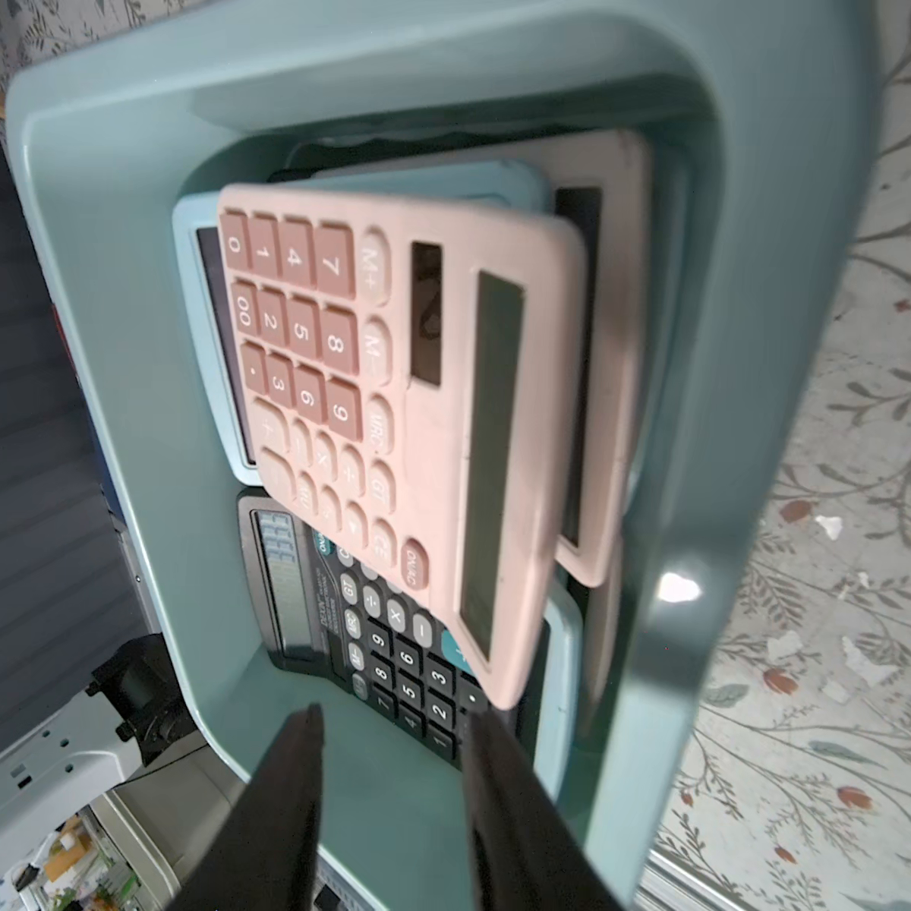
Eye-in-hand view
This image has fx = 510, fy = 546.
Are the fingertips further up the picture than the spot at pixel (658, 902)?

yes

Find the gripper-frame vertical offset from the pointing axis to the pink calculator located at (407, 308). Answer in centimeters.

up: 5.9 cm

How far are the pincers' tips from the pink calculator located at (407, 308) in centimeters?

9.0 cm

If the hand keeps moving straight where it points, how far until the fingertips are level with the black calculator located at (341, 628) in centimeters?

13.4 cm

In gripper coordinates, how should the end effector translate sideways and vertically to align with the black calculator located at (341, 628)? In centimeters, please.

left: 3.1 cm, down: 10.8 cm

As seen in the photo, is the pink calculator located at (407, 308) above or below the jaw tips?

above

